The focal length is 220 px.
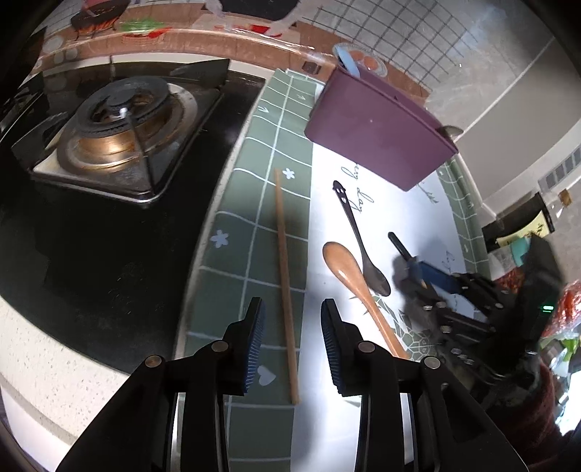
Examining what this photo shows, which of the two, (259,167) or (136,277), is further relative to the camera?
(259,167)

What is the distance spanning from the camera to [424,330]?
208 millimetres

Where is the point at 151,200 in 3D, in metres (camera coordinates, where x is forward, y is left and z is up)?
(0.155, 0.115, 0.037)

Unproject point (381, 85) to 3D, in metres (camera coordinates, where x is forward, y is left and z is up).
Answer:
(0.227, -0.123, 0.216)

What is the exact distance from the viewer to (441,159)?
22.9 cm

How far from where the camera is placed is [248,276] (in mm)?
165

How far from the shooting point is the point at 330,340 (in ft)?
0.297

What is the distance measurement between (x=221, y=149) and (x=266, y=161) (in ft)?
0.159

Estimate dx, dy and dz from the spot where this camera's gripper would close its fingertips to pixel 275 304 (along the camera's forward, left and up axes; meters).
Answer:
(0.034, 0.011, -0.010)

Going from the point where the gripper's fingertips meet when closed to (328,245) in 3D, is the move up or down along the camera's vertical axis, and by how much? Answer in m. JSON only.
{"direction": "up", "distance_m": 0.035}

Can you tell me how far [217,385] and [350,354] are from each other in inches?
1.89

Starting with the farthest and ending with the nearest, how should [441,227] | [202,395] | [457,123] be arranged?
[457,123] > [441,227] > [202,395]

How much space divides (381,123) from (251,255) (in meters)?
0.205

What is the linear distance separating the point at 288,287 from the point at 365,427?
13.4 centimetres

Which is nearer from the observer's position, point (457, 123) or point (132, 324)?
point (132, 324)

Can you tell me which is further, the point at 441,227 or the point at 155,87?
the point at 441,227

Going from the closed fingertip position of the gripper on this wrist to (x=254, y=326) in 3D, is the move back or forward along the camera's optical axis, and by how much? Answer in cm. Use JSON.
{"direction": "back", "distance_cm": 4.6}

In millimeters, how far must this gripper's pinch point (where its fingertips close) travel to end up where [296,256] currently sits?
63

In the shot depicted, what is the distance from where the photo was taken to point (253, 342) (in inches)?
3.01

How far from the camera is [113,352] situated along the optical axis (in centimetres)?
10.3

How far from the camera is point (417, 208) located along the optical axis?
29.5 cm

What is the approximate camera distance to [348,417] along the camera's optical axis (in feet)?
0.469

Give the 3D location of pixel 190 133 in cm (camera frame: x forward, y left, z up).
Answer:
(19.1, 10.3, 11.4)

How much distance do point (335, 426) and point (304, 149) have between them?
28.8 centimetres

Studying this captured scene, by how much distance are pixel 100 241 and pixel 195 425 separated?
16.1cm

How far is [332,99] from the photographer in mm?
205

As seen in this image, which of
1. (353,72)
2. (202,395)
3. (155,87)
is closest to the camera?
(202,395)
